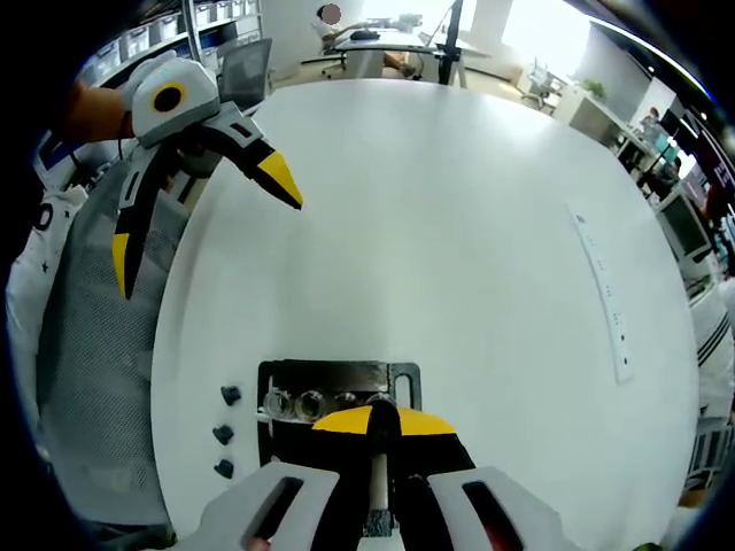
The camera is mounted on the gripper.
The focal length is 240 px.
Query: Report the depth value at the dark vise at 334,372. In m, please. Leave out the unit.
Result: 0.154
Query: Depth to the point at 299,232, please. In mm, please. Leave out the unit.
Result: 249
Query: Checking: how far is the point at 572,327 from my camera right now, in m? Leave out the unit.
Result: 0.220
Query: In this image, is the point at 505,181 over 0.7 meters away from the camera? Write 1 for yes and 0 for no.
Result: 0
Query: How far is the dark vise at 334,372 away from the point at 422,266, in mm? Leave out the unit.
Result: 136
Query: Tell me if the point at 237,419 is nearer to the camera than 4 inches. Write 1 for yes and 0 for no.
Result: 0
